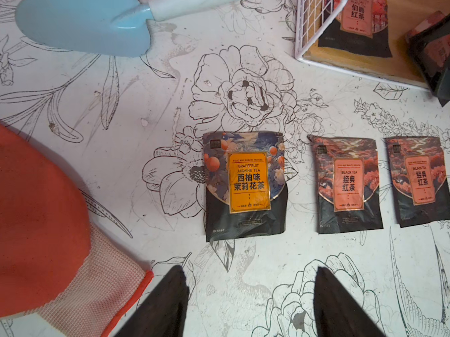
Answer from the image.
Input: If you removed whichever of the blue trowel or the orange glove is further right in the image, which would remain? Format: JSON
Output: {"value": "the orange glove"}
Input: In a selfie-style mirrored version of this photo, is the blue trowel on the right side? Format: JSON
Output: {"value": "yes"}
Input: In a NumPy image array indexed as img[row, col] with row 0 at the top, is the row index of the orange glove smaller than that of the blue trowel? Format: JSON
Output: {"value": "no"}
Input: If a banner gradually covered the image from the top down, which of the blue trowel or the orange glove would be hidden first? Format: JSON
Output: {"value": "the blue trowel"}
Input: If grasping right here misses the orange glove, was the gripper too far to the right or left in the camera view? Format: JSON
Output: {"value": "right"}
